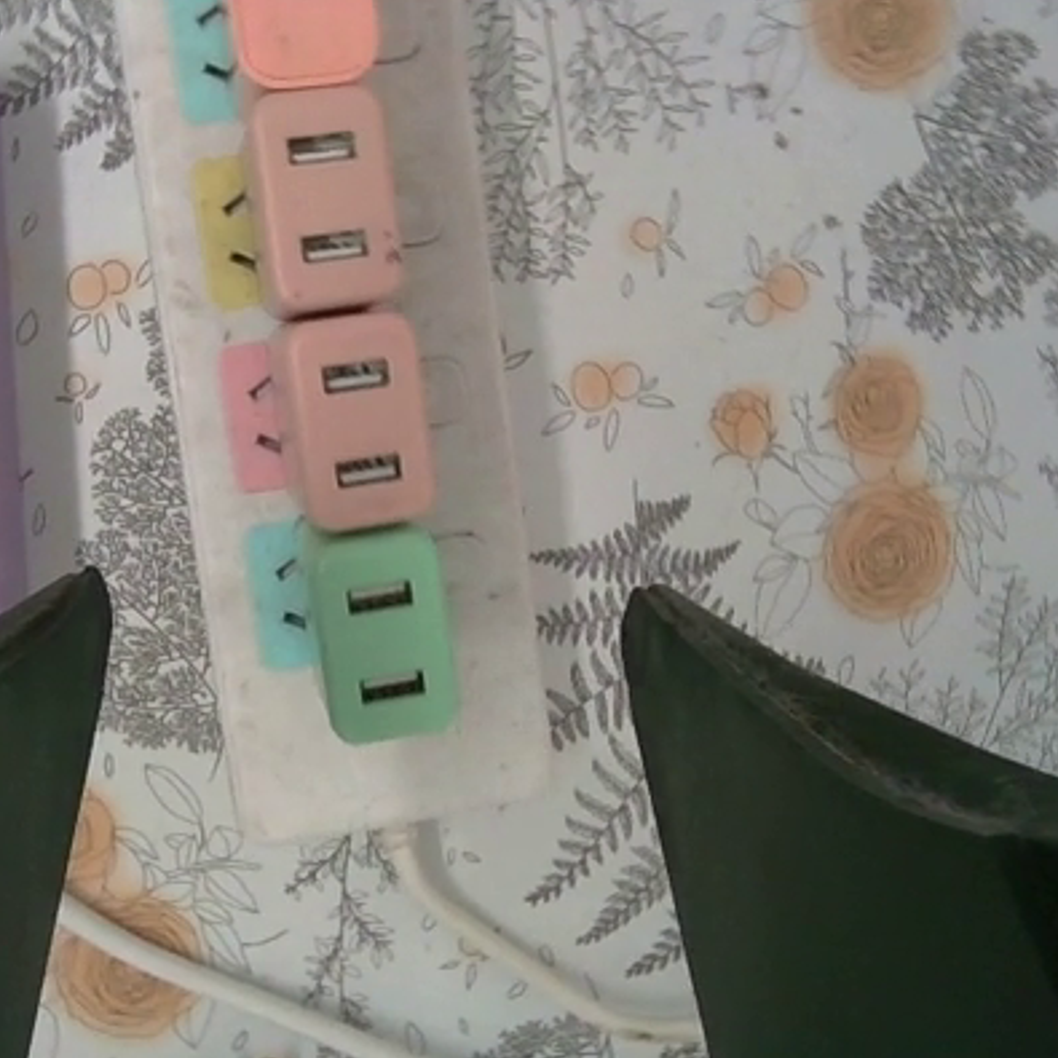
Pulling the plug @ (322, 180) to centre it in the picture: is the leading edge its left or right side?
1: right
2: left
1
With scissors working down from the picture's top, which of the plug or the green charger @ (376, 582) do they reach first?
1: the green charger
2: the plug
2
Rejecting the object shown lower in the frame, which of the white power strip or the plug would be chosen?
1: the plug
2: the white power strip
1
